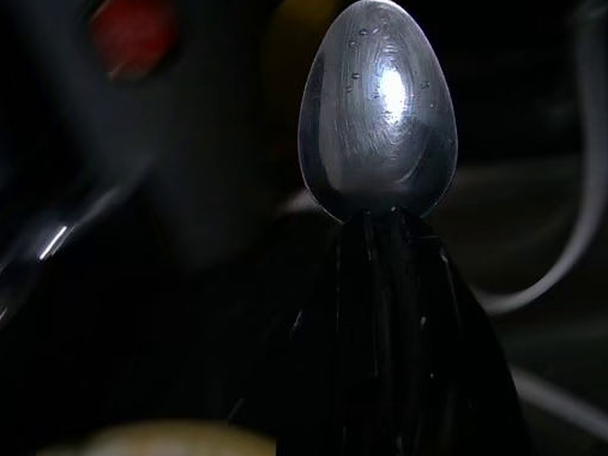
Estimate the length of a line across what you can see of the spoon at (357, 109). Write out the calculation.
Actual size: about 4.1 cm
Edges: (300, 114), (450, 103)
Size in pixels = sqrt((450 - 300)^2 + (114 - 103)^2) = 150 px
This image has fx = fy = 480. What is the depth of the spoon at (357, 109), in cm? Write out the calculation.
Distance from the camera = focal length * actual size / size in pixels = 480 * 4.1 / 150 = 13.1 cm
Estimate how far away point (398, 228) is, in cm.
9.5
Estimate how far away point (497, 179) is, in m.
0.434
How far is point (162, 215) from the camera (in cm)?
29.7
